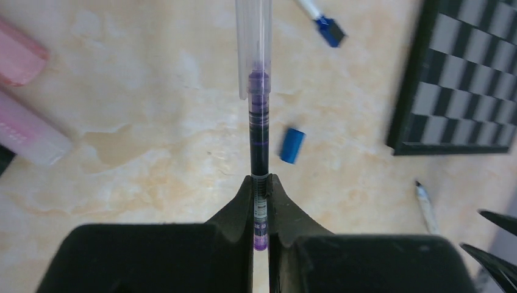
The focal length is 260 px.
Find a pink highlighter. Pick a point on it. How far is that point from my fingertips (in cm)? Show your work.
Where the fingertips would meet: pixel (262, 180), depth ≈ 14.9 cm
Pink highlighter: pixel (29, 137), depth ≈ 15.3 cm
Ahead = object depth - fingertip depth = 15.3 - 14.9 = 0.4 cm
Right of the fingertips ≈ -13.7 cm
Down from the fingertips ≈ -2.5 cm
Distance = √(ahead² + right² + down²) = √(0.4² + (-13.7)² + (-2.5)²) = 13.9 cm
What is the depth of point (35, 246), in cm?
18.3
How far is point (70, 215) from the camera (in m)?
0.187
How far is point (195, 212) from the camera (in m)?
0.232
